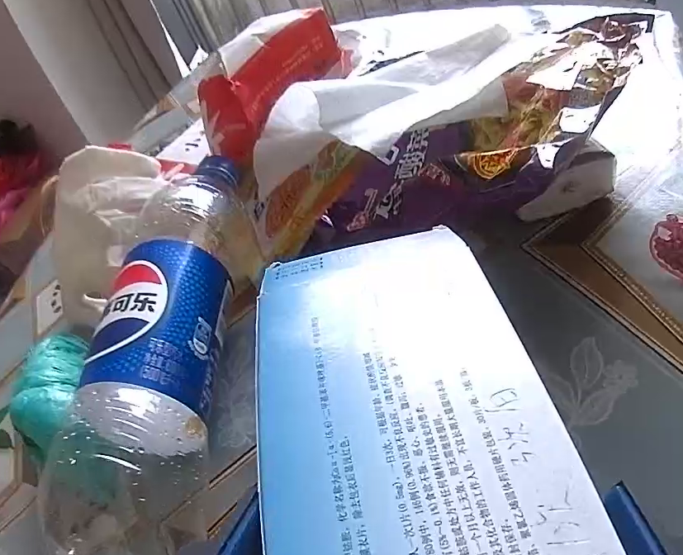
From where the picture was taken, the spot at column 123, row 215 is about 28.8 centimetres away.
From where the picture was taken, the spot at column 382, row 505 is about 9.6 centimetres away.
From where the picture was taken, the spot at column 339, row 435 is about 11.3 centimetres away.
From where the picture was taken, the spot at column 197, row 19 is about 171.2 centimetres away.
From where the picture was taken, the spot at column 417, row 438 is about 10.7 centimetres away.
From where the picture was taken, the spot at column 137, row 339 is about 19.2 centimetres away.
